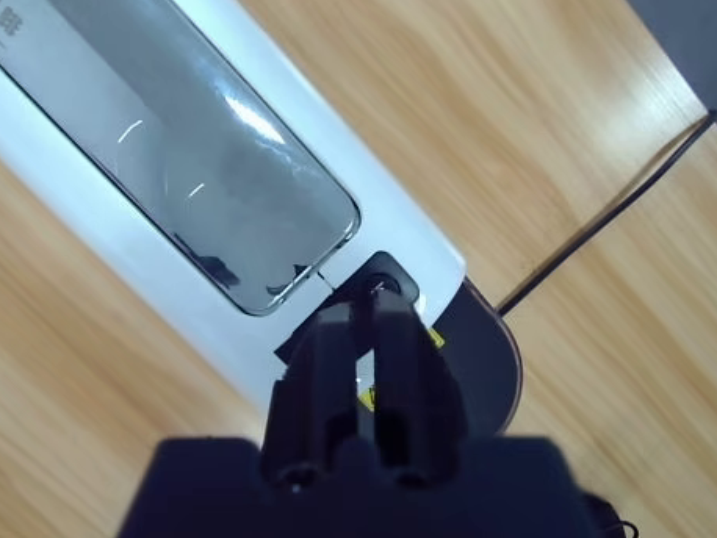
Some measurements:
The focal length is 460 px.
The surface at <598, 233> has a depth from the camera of 16in.
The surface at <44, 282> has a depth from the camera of 13in.
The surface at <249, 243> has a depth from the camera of 6in.
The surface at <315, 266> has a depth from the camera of 6in.
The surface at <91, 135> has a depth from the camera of 5in.
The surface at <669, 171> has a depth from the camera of 16in.
